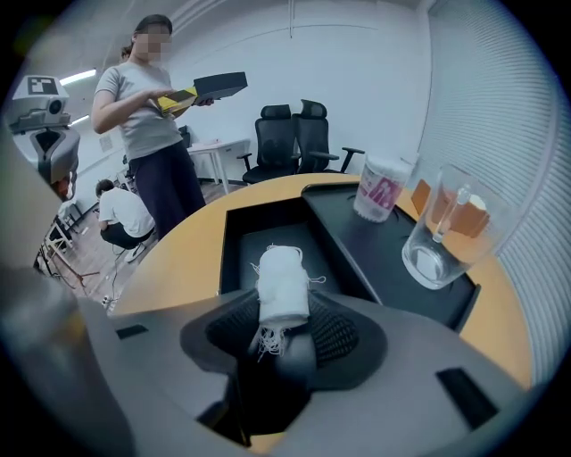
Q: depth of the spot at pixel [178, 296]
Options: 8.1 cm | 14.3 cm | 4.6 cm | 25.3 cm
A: 14.3 cm
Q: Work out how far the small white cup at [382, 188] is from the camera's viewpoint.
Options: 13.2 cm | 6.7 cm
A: 13.2 cm
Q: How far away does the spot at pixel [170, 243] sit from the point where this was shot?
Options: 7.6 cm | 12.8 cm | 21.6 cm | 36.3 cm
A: 21.6 cm
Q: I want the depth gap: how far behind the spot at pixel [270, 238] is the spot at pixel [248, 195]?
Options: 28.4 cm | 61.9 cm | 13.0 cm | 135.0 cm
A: 13.0 cm
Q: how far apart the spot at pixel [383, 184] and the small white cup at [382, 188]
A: 0.5 cm
